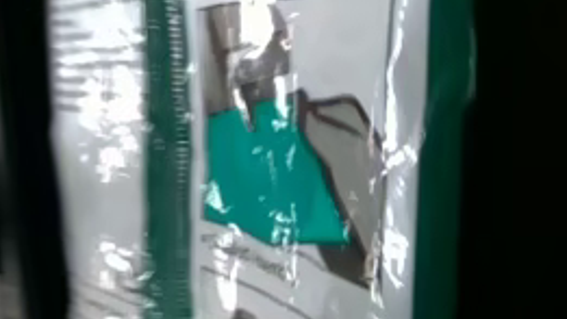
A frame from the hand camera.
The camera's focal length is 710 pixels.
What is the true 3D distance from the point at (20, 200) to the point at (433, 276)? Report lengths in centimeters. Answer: 12.6 centimeters
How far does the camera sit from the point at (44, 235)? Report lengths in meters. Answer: 0.202 meters
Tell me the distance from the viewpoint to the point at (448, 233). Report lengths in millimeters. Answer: 126 millimeters
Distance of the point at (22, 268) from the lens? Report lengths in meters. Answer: 0.199 meters
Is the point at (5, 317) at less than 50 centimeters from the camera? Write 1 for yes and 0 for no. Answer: 1
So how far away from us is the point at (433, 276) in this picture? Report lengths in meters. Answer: 0.126 meters
